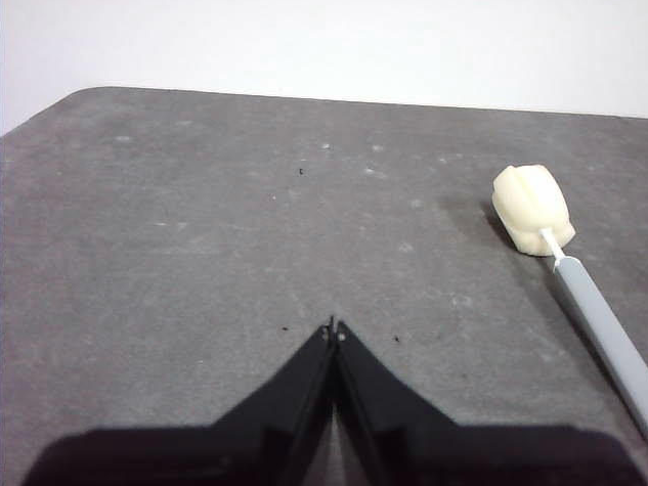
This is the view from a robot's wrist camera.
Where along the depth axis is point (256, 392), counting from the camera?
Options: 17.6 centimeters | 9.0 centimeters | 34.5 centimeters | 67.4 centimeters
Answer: 9.0 centimeters
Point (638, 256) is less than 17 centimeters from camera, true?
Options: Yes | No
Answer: No
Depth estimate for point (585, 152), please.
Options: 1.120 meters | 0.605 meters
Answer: 0.605 meters
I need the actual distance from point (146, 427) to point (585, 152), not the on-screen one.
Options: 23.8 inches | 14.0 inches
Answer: 23.8 inches
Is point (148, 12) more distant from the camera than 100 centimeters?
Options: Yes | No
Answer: No
